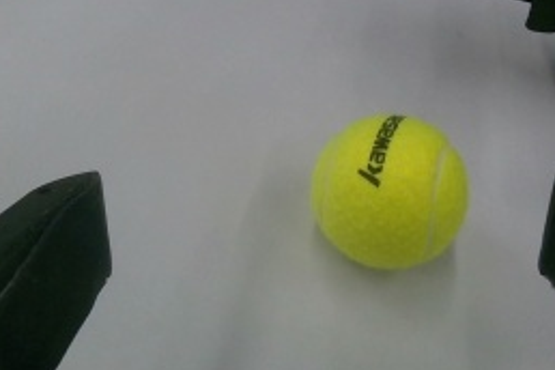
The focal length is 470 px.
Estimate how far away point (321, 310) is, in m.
0.200
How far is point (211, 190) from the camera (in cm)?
23.5
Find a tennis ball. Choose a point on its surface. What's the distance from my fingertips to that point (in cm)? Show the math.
Where the fingertips would meet: pixel (317, 190), depth ≈ 11.4 cm
Tennis ball: pixel (390, 175), depth ≈ 17.5 cm
Ahead = object depth − fingertip depth = 17.5 − 11.4 = 6.1 cm
Right of the fingertips ≈ 3.3 cm
Down from the fingertips ≈ -0.2 cm
Distance = √(ahead² + right² + down²) = √(6.1² + 3.3² + (-0.2)²) = 6.9 cm
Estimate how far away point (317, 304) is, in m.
0.202
